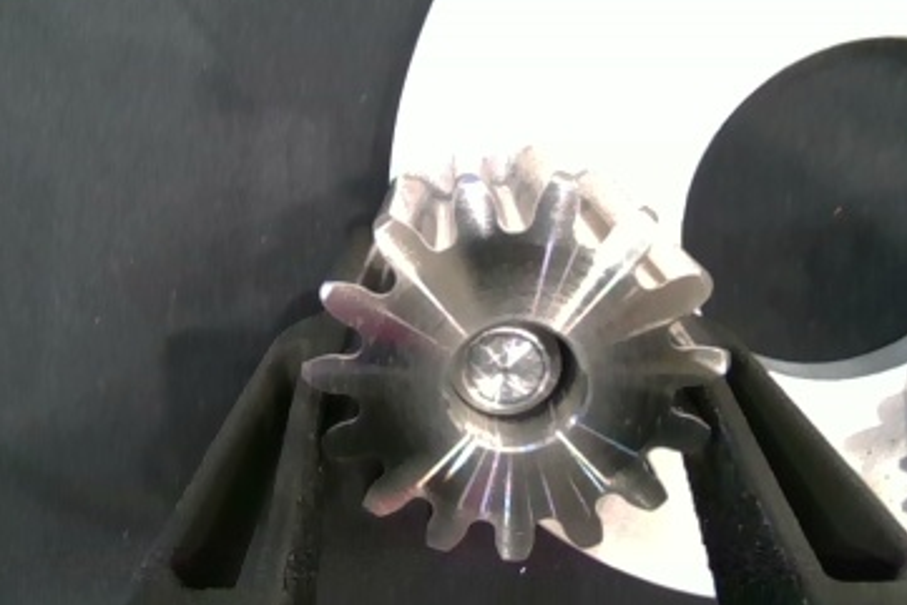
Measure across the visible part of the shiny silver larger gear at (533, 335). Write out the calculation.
Actual size ≈ 4.4 cm
Edge pixels: (419, 499), (626, 202)
Size in pixels = √((626 - 419)² + (499 - 202)²) = 362 px
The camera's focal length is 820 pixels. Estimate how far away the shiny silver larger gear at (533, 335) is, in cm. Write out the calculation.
Distance = focal length · actual size / size in pixels = 820 · 4.4 / 362 = 10.0 cm
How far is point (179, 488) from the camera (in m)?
0.149
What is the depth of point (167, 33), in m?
0.119
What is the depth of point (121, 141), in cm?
12.5
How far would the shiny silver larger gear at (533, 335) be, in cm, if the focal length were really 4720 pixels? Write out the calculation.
Distance = focal length · actual size / size in pixels = 4720 · 4.4 / 362 = 57.4 cm
